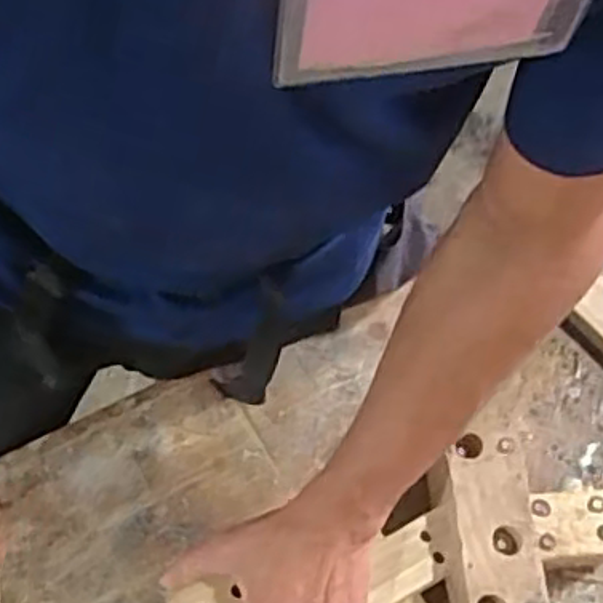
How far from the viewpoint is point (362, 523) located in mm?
591

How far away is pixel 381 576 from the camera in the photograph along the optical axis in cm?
63.6

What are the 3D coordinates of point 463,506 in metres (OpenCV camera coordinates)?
(0.116, 0.147, 0.640)

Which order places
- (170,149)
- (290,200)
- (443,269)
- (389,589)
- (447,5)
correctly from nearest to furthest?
(447,5), (170,149), (290,200), (443,269), (389,589)

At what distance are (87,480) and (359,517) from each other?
0.814 feet

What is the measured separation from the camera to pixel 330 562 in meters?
0.588

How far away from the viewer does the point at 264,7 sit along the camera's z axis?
0.908 feet

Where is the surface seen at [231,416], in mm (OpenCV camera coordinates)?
(-59, 96, 741)

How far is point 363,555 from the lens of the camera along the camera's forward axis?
61.5 cm

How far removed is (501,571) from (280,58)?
1.454 feet

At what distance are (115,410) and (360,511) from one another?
255 millimetres

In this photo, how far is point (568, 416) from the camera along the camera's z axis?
761mm

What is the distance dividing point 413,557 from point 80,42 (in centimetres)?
45.9

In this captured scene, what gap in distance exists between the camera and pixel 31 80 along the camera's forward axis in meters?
0.340

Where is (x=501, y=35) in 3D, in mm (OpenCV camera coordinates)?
(65, -86, 306)

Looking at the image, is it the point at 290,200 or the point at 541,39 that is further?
the point at 290,200

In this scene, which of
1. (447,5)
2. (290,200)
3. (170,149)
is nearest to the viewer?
(447,5)

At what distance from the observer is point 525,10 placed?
296 mm

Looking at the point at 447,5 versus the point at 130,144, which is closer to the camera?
the point at 447,5

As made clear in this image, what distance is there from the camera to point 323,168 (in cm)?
38.0

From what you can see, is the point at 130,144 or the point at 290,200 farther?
the point at 290,200

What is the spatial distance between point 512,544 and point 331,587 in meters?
0.134

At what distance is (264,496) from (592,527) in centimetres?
25.0
